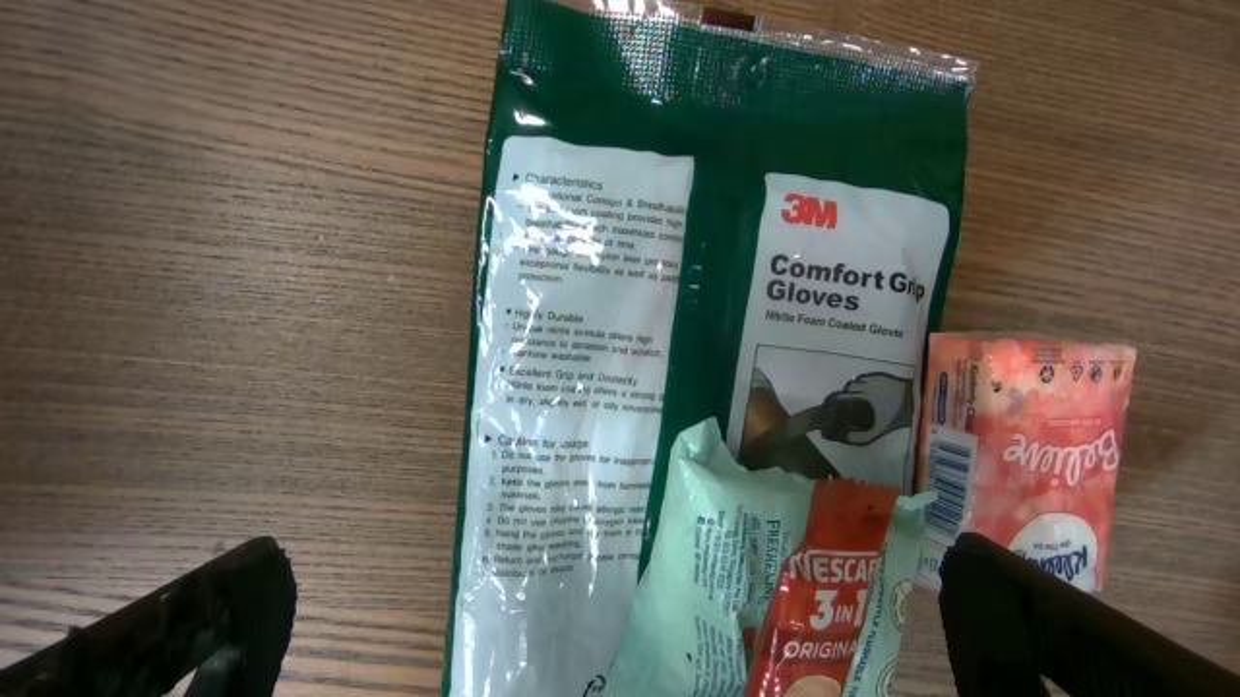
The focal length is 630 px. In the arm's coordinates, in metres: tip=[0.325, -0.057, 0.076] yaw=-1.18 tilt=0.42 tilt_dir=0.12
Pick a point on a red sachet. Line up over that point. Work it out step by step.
Red sachet: at (816, 616)
Spot straight below the gripper: (583, 463)
Offset right in the image ≈ 0.047 m
Offset up in the image ≈ -0.024 m
Image right, in the arm's axes = (cos(yaw), sin(yaw)) = (cos(-1.18), sin(-1.18)) = (0.381, -0.925)
Image up, in the arm's axes = (-sin(yaw), cos(yaw)) = (0.925, 0.381)
Move = offset right · image right + offset up · image up = 0.047 · (0.381, -0.925) + (-0.024) · (0.925, 0.381) = (-0.004, -0.053) m
New position = tip + move = (0.325, -0.057) + (-0.004, -0.053) = (0.321, -0.110) m
Length of the move = √((-0.004)² + (-0.053)²) = 0.053 m
Lined up before the move (within 0.02 m)? 0.053 ≥ 0.02, so no
